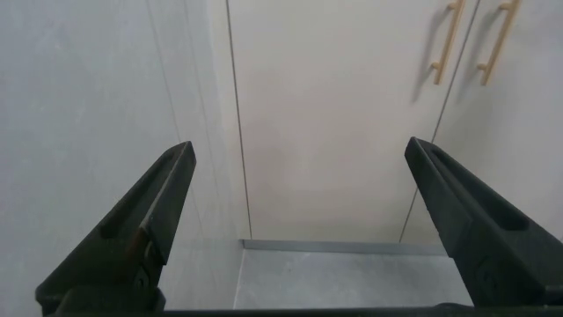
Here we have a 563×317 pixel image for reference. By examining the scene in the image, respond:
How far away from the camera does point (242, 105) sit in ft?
1.832

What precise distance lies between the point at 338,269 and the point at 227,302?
1.110 feet

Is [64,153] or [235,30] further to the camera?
[235,30]

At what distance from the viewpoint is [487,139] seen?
23.54 inches

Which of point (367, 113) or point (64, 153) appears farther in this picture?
point (367, 113)

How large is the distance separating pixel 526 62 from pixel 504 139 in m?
0.164

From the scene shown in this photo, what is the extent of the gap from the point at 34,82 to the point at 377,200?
66.3 cm

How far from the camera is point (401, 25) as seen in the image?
1.526 feet

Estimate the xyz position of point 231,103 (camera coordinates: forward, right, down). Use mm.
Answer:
(556, -96, -114)

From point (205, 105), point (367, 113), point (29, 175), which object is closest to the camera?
point (29, 175)

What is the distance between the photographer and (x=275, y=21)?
1.536ft

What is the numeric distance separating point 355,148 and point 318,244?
373 mm

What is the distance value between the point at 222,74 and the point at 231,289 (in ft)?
1.670

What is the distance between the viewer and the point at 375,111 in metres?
0.557

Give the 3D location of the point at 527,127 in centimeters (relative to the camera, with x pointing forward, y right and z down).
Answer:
(57.8, 50.5, -7.2)

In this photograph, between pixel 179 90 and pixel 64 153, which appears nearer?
pixel 64 153

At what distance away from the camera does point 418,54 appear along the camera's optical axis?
492 millimetres

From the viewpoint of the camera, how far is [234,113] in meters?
0.568

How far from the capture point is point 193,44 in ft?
1.289

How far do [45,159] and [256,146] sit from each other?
1.510 ft

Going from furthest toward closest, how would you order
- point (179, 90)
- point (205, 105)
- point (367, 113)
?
point (367, 113)
point (205, 105)
point (179, 90)

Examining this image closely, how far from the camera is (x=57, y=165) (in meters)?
0.168

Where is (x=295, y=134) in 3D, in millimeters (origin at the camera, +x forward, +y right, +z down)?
(592, 29, -58)
